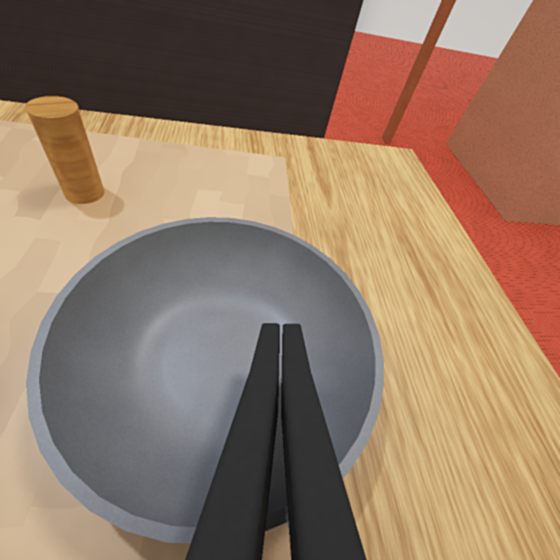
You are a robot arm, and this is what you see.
[request] which is deeper the cylinder seen at (66, 147) or the bowl seen at (184, 362)
1) the bowl
2) the cylinder
[reply] 2
[request] which is deeper the surface at (84, 273) or the surface at (240, 252)
1) the surface at (240, 252)
2) the surface at (84, 273)
[reply] 1
[request] which is deeper the surface at (370, 181) or the surface at (453, 137)
1) the surface at (453, 137)
2) the surface at (370, 181)
[reply] 1
[request] which is deeper the surface at (334, 90) or the surface at (400, 116)
1) the surface at (334, 90)
2) the surface at (400, 116)
[reply] 2
[request] The bowl seen at (184, 362) from the cylinder seen at (66, 147), distance?
1) 12 cm
2) 8 cm
[reply] 1
[request] Quick sanity check: the surface at (487, 111) more than 400 cm out from the camera?
1) Yes
2) No
[reply] 2
[request] Estimate the real-world distance between the surface at (84, 273) and the surface at (370, 181).
1) 20 cm
2) 9 cm
[reply] 1
